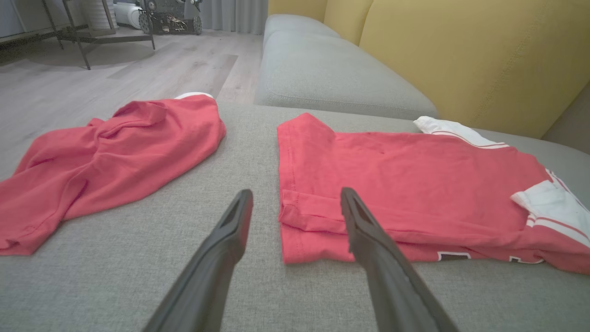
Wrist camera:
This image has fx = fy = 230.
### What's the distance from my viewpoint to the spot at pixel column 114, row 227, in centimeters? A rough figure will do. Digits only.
20

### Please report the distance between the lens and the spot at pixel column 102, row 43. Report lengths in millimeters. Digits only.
1667

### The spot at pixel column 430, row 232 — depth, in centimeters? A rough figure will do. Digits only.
21

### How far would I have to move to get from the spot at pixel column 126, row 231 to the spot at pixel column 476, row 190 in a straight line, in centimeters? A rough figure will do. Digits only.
39

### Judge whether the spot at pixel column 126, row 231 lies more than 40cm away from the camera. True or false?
False

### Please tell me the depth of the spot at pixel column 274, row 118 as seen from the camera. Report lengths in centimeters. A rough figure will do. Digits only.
40

